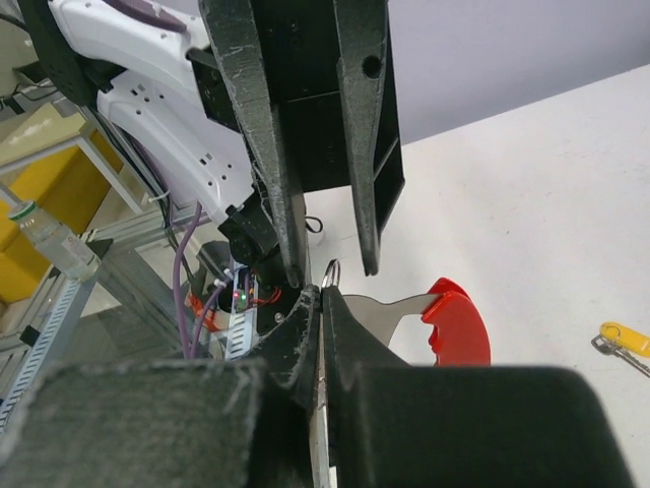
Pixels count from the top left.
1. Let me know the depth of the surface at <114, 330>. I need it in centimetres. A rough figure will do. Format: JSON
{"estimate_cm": 86}
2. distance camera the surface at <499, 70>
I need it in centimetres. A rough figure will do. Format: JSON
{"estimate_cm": 73}
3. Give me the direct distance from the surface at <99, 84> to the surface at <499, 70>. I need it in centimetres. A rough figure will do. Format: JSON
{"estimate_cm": 66}
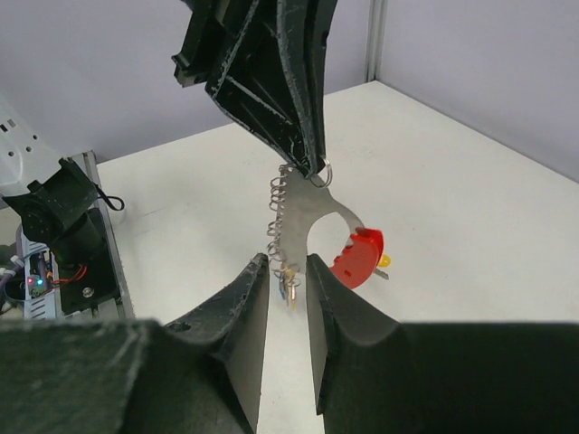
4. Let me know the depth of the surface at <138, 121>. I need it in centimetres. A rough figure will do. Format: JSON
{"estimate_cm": 75}
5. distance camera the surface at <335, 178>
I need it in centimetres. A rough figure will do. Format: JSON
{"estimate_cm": 62}
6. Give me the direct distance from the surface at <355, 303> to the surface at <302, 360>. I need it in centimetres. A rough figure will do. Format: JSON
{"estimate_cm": 32}
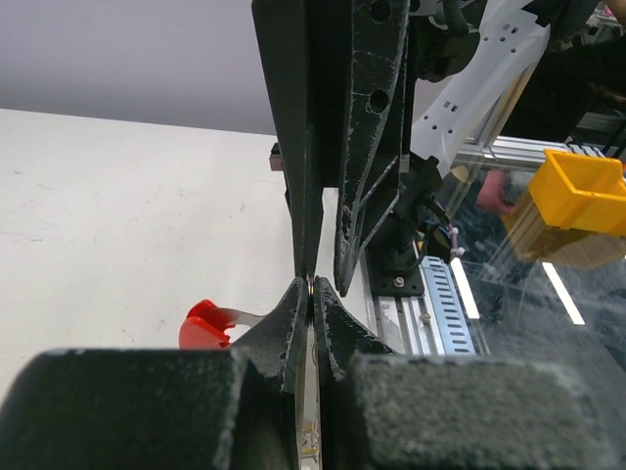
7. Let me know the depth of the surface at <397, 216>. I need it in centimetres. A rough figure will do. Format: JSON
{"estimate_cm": 48}
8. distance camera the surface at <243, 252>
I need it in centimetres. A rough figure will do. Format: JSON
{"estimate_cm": 51}
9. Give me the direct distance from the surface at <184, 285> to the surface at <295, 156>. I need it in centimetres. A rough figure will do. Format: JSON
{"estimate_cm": 34}
